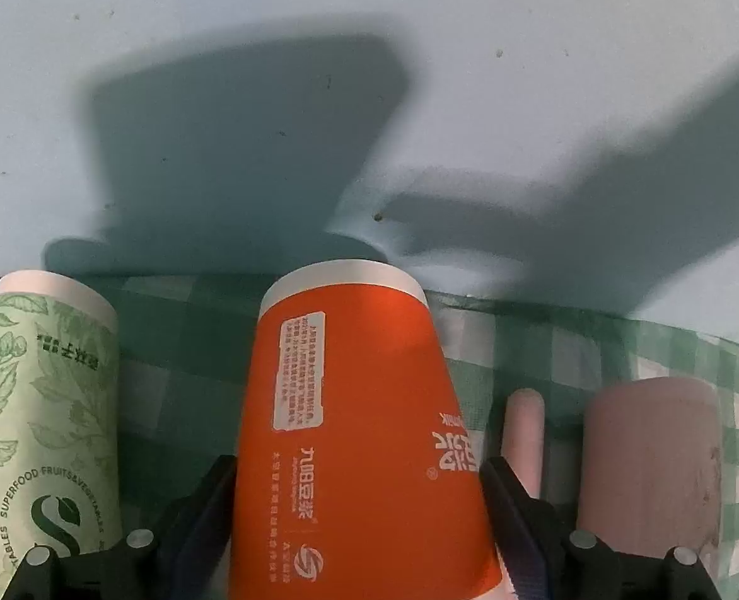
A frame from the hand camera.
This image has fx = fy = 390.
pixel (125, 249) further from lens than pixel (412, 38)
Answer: Yes.
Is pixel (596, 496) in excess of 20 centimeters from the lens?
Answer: No.
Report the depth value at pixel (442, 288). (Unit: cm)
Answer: Along the camera's viewing axis, pixel (442, 288) is 17.6 centimeters out.
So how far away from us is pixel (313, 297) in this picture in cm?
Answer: Measured from the camera, pixel (313, 297) is 10.6 centimeters away.
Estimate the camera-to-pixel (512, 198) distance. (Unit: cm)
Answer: Pixel (512, 198) lies at roughly 11.9 centimeters from the camera.
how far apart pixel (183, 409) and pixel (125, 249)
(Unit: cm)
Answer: The segment joining pixel (183, 409) and pixel (125, 249) has a length of 7.3 centimeters.
